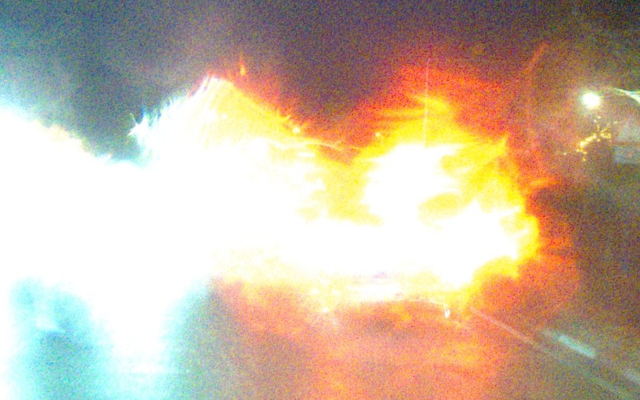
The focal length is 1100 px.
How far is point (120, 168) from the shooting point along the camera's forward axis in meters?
72.1

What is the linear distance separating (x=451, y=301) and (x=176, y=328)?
3.24 meters

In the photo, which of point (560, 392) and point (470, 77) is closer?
point (560, 392)

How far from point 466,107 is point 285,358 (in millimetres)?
21997

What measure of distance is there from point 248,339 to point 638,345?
403 cm

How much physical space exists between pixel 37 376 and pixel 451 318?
17.7 feet

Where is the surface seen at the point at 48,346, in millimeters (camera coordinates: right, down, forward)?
(-2732, 1407, 10922)

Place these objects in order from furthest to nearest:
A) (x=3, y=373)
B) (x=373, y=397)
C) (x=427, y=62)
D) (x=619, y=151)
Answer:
(x=427, y=62)
(x=619, y=151)
(x=3, y=373)
(x=373, y=397)

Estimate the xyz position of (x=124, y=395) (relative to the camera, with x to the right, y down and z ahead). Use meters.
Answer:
(-1.52, 1.45, 8.47)

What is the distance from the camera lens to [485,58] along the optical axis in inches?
1256

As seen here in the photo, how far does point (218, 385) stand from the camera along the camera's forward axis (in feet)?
29.4

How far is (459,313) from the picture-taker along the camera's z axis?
42.1 ft

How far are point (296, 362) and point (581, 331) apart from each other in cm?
341

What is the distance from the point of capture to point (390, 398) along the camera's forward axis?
860 centimetres

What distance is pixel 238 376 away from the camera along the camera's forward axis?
9.60m

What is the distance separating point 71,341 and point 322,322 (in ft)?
10.2

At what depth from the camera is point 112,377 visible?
30.0ft

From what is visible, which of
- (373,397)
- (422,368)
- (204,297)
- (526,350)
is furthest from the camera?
(204,297)

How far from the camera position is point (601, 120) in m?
21.8

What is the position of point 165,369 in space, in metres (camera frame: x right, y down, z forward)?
(-1.39, 1.45, 9.82)

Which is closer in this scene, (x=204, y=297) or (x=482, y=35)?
(x=204, y=297)

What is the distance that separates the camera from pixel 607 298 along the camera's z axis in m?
17.5
